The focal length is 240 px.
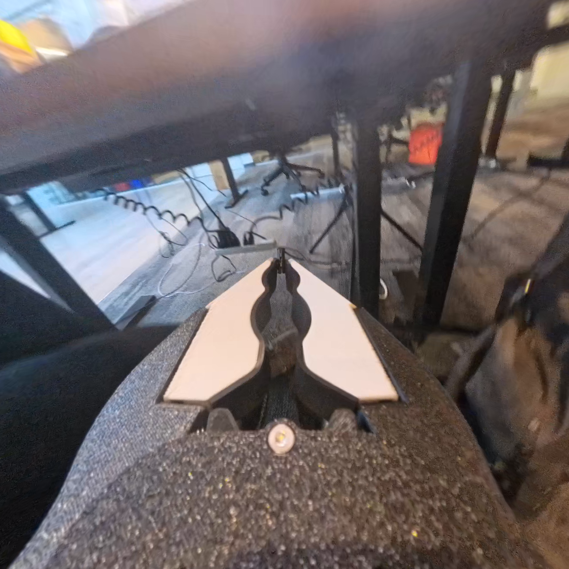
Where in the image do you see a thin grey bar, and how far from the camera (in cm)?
[246, 247], 95.2 cm

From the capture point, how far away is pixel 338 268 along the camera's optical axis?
1119mm

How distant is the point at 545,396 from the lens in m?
0.23

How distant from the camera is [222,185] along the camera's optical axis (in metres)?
2.86

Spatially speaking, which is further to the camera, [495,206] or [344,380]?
[495,206]

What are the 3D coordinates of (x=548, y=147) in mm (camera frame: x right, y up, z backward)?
(1939, 1008, -1752)

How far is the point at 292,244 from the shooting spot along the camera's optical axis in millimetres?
1418

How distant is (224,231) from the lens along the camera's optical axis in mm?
955

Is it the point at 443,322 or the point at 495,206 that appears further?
the point at 495,206

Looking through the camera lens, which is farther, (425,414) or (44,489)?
(44,489)

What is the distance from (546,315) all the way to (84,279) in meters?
2.06

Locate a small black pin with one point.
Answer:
(279, 258)

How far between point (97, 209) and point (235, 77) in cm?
415.7

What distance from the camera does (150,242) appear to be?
1901mm

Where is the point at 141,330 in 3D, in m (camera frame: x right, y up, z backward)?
(-0.146, -0.047, -0.244)

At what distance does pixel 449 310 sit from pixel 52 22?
122.7 cm

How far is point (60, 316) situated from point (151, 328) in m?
0.19

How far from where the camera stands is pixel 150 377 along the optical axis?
6.8cm

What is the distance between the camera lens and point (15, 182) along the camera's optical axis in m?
0.28
